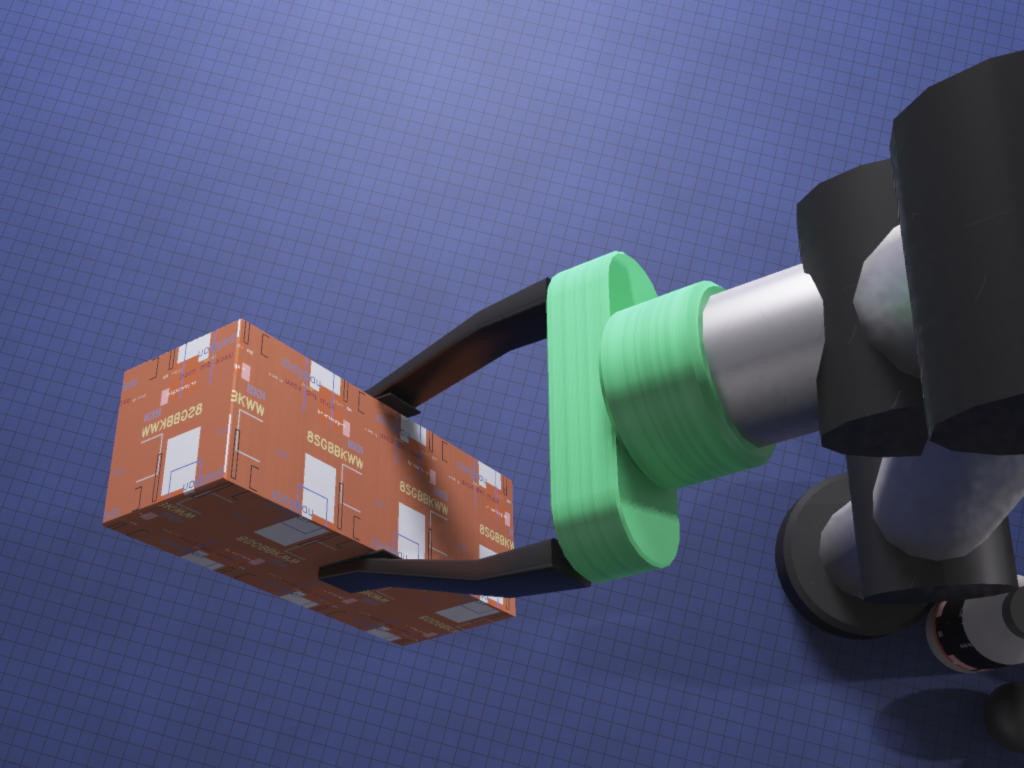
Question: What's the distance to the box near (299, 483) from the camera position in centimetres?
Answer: 52.9 centimeters.

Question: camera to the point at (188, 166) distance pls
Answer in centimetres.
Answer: 92.9 centimeters.

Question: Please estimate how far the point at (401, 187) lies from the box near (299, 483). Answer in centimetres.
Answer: 43.5 centimeters.

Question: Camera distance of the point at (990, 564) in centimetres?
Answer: 65.9 centimeters.

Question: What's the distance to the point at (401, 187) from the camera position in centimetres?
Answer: 92.5 centimeters.

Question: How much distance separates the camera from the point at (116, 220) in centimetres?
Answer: 91.7 centimeters.

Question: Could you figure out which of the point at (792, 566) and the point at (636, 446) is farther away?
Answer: The point at (792, 566).

